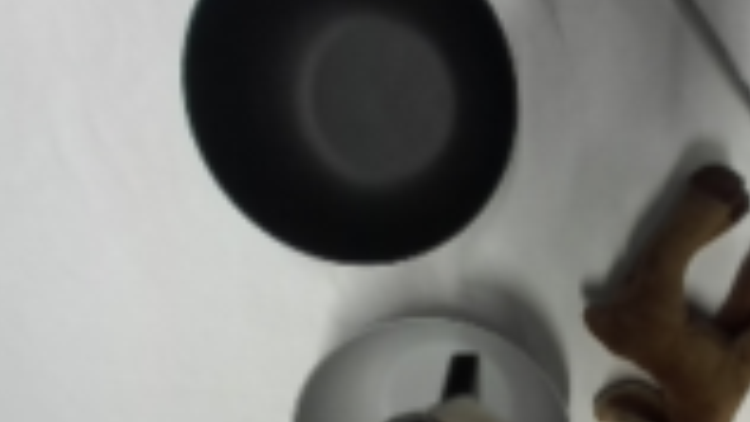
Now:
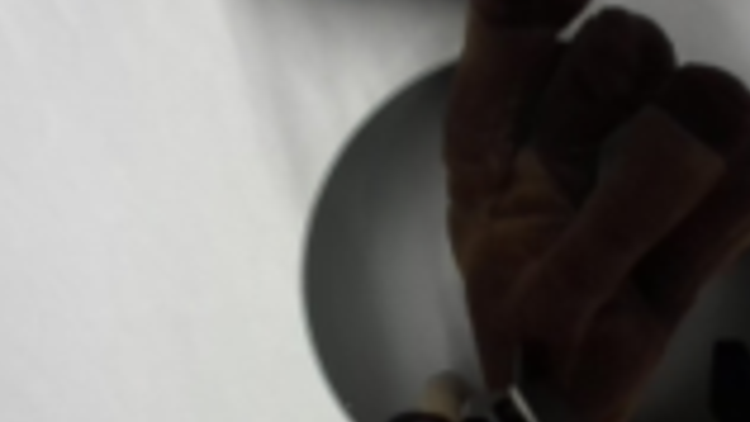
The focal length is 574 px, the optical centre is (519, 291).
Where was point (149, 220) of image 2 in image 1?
[171, 324]
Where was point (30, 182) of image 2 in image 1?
[88, 286]
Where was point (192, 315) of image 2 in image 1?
[191, 388]
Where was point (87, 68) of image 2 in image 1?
[144, 224]
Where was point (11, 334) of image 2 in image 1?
[55, 378]
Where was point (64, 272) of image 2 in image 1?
[102, 346]
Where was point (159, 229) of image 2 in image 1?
[176, 331]
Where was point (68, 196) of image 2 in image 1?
[115, 299]
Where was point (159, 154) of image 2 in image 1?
[185, 285]
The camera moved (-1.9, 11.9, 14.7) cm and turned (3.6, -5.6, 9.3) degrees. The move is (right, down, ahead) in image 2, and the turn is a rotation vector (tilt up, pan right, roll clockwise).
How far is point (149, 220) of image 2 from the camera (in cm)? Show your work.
Same point in image 1: (171, 324)
Lens distortion: small
With the camera's turn undone = (171, 324) rotated by (-3.6, 5.6, -9.3) degrees = (253, 407)
Parallax in y = 407 - 220 = 187 px
Pixels from centre = 407 - 291 = 116 px
Depth = (focal length * move down - pixels from centre * move ahead) / parallax = (574 * 11.9 - 116 * 14.7) / 187 = (6830.6 - 1705.2) / 187 = 5125.4 / 187 = 27.4 cm
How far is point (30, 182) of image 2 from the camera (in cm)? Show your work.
Same point in image 1: (88, 286)
Lens distortion: small
With the camera's turn undone = (88, 286) rotated by (-3.6, 5.6, -9.3) degrees = (175, 382)
Parallax in y = 382 - 182 = 200 px
Pixels from centre = 382 - 291 = 91 px
Depth = (focal length * move down - pixels from centre * move ahead) / parallax = (574 * 11.9 - 91 * 14.7) / 200 = (6830.6 - 1337.7) / 200 = 5492.9 / 200 = 27.5 cm
